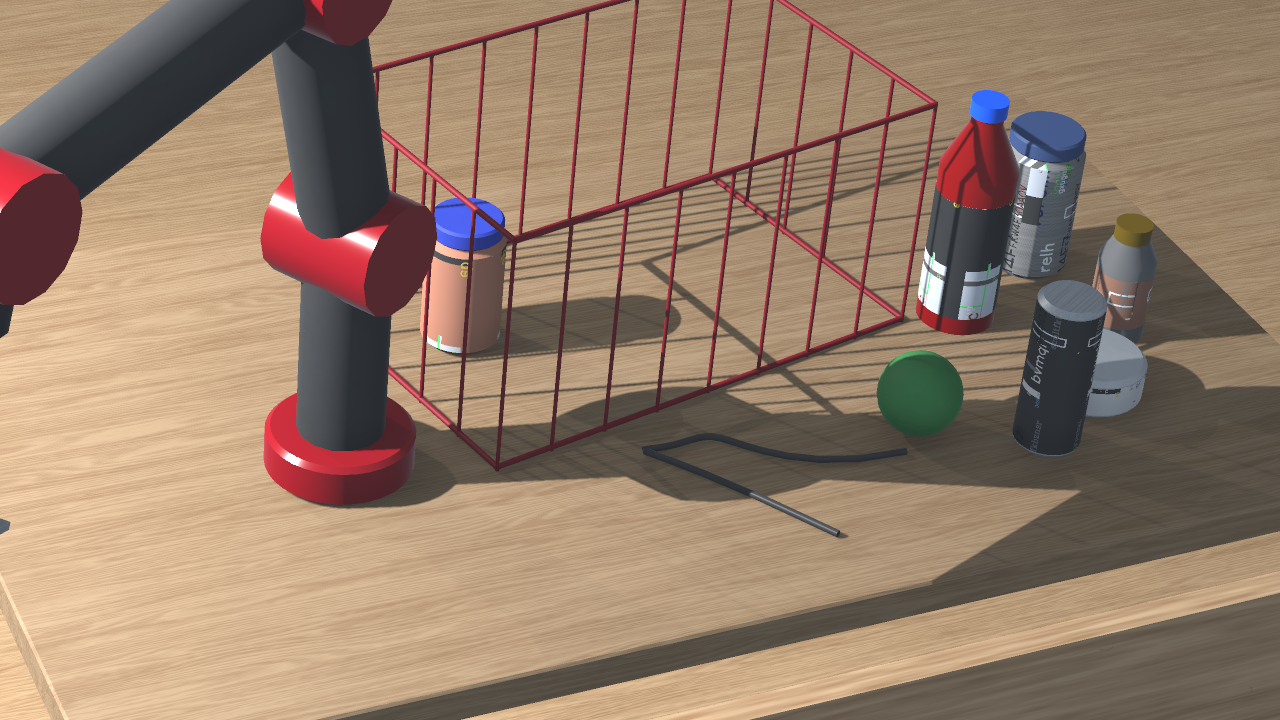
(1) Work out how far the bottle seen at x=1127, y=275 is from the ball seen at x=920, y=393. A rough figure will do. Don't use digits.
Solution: Twenty-four centimetres.
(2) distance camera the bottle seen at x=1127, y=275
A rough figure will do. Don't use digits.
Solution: Two hundred sixty-three centimetres.
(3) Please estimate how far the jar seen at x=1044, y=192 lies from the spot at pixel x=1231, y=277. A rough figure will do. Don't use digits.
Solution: One hundred eighty-three centimetres.
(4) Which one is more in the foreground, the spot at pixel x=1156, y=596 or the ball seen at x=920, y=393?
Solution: The ball seen at x=920, y=393.
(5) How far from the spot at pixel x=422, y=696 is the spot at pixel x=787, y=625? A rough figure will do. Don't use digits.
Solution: Twenty-eight centimetres.
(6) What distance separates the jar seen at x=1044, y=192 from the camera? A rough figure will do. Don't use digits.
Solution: Two hundred sixty-eight centimetres.
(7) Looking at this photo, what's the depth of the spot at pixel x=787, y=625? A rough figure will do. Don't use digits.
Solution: Two hundred thirty-four centimetres.
